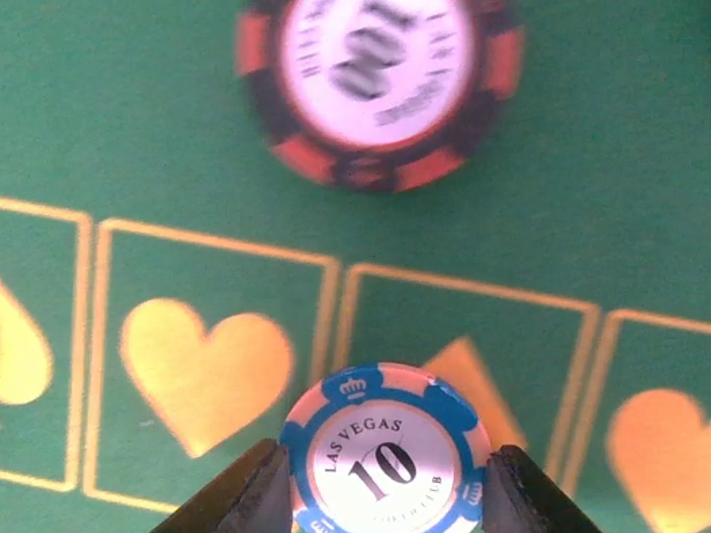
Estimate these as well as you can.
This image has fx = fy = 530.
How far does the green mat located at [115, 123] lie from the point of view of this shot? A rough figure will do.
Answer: Maybe 9 cm.
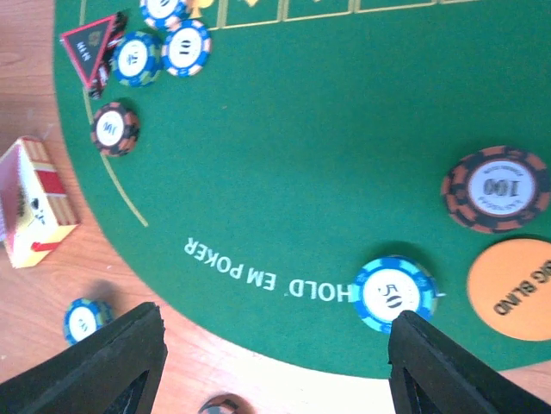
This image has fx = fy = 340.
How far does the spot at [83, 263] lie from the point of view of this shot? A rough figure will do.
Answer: Maybe 28 cm.
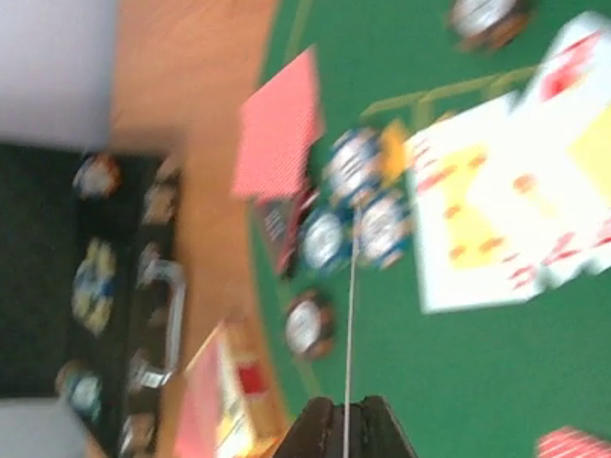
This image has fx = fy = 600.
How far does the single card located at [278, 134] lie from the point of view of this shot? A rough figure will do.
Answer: Maybe 40 cm.
